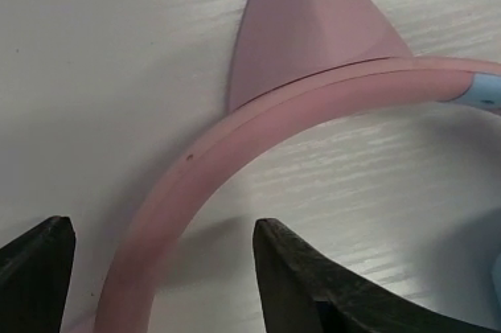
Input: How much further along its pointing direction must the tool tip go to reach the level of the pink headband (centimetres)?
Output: 3.2cm
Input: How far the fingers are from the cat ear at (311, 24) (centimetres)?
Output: 7.1cm
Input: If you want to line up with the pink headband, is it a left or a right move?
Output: right
